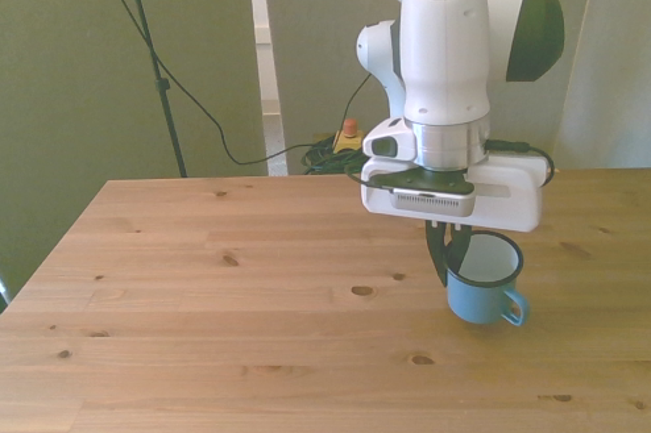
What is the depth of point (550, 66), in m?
0.551
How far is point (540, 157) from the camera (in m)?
0.513
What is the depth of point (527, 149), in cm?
51.3
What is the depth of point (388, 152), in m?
0.553
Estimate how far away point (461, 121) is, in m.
0.497
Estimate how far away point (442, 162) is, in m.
0.519
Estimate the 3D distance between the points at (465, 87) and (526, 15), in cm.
11.7
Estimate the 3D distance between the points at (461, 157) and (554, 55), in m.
0.151
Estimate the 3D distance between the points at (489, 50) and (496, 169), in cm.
11.6
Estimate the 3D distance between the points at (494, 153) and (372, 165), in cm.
13.1
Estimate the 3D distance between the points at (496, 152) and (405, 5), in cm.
17.1
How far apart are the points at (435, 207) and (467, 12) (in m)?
0.210
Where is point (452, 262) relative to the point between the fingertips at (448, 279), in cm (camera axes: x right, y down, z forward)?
-0.2, -2.4, -2.9
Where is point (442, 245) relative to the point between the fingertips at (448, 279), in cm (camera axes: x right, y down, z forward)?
-1.5, -4.5, -3.4
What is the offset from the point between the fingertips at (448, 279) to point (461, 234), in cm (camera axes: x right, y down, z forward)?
0.3, -5.8, -5.4
